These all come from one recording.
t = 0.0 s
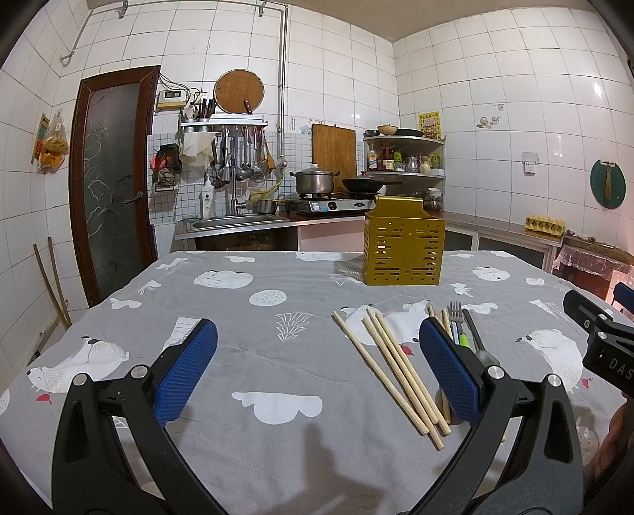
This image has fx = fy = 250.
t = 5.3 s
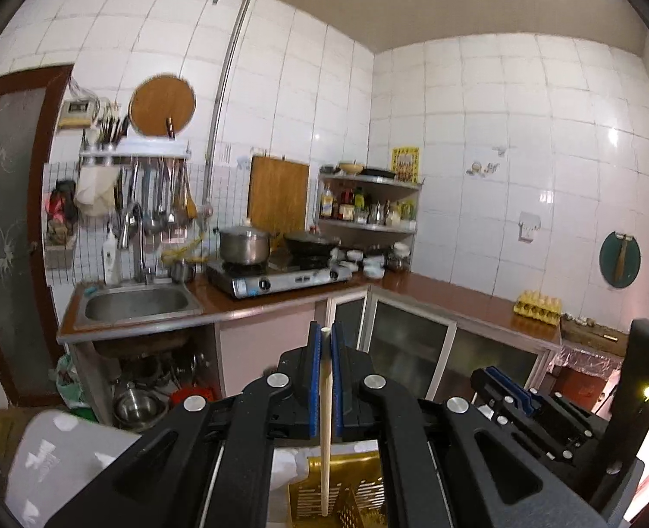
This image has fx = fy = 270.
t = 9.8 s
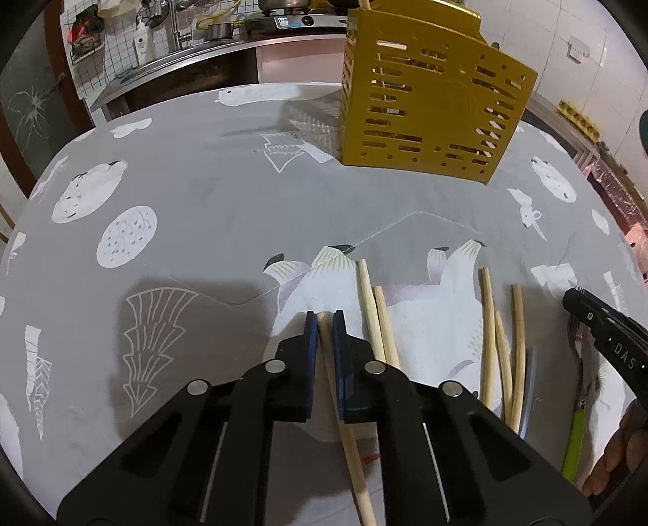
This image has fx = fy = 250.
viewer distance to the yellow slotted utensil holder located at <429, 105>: 0.147 m
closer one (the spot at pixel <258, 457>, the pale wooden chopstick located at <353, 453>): the spot at pixel <258, 457>
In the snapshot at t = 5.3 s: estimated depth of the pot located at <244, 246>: 1.139 m
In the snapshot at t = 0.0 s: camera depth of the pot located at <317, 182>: 1.446 m
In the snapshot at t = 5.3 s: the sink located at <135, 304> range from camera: 0.853 m
